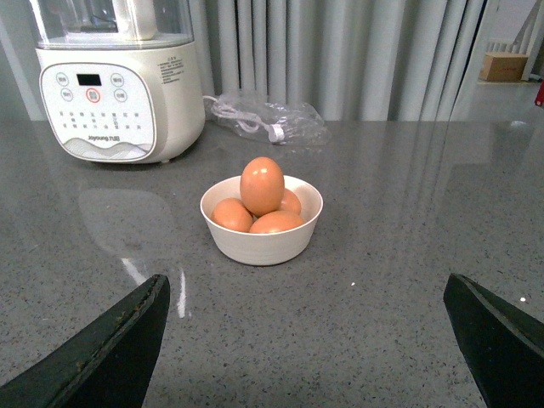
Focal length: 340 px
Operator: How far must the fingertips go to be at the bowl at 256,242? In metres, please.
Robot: 0.190m from the fingertips.
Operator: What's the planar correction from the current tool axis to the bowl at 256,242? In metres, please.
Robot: It's 0.023m left and 0.101m down in the gripper's frame.
